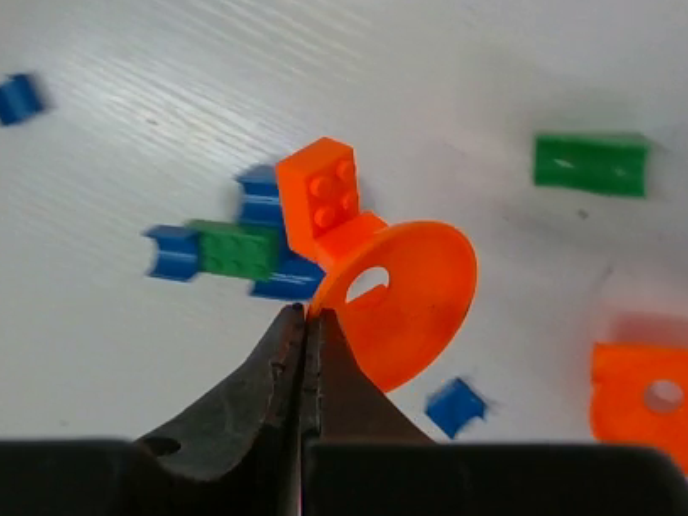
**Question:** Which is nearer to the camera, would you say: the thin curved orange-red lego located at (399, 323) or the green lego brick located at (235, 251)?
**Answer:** Should be the thin curved orange-red lego.

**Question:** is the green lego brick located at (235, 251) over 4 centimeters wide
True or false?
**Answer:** false

